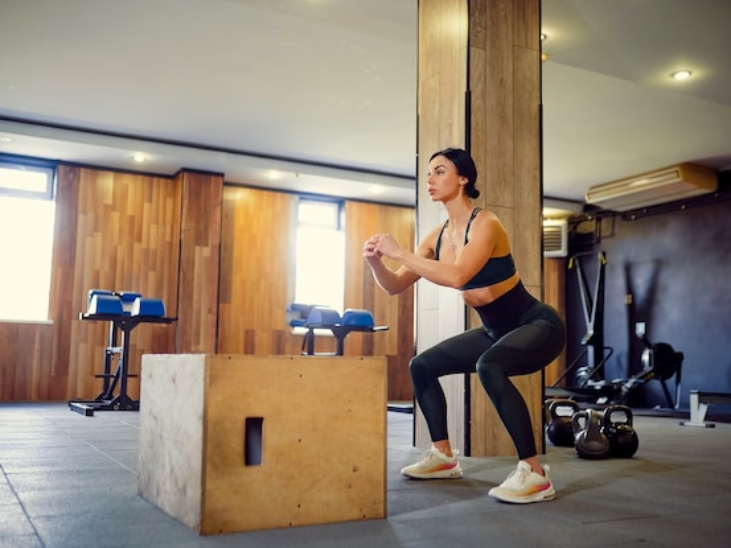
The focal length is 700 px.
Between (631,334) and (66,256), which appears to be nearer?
(66,256)

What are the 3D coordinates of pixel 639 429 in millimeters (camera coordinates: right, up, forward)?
(2334, -1331, 6025)

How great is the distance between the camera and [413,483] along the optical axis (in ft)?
8.95

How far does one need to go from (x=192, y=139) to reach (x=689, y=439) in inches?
237

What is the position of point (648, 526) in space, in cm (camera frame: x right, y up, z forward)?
(83, -74, 207)

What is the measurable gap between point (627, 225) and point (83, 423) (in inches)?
326

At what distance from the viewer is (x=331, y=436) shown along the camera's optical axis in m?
2.06

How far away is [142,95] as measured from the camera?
22.4ft

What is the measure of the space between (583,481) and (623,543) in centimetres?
116

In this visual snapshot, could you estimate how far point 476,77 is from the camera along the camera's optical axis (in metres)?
3.92

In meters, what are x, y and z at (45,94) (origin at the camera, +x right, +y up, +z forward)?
(-3.13, 1.76, 6.79)

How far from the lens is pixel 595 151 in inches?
331

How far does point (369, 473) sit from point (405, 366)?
8387 mm

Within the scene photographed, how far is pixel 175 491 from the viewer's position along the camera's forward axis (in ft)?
6.63

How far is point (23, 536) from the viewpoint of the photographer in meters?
1.74

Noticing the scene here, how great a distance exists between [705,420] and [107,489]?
6872 millimetres

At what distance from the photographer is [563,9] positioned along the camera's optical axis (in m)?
4.95

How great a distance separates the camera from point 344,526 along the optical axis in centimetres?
199

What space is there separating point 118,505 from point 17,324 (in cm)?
674

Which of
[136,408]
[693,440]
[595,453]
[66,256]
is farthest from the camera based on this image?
[66,256]

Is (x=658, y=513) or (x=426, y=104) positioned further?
(x=426, y=104)

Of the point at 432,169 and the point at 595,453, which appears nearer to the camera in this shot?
the point at 432,169

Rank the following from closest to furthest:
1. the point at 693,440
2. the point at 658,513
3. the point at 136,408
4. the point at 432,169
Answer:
the point at 658,513 < the point at 432,169 < the point at 693,440 < the point at 136,408
